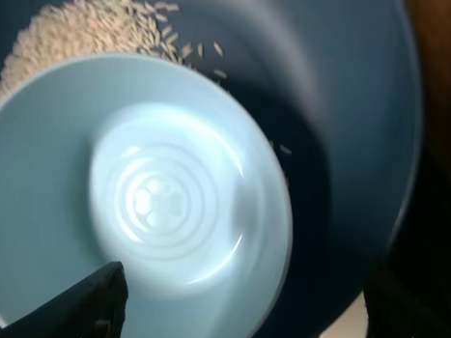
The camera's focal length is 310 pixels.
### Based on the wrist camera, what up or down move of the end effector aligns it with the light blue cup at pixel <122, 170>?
up 1.0 cm

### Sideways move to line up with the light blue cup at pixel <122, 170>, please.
left 5.7 cm

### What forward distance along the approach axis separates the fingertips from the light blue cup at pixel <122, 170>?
about 6.4 cm

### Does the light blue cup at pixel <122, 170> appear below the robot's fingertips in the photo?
no

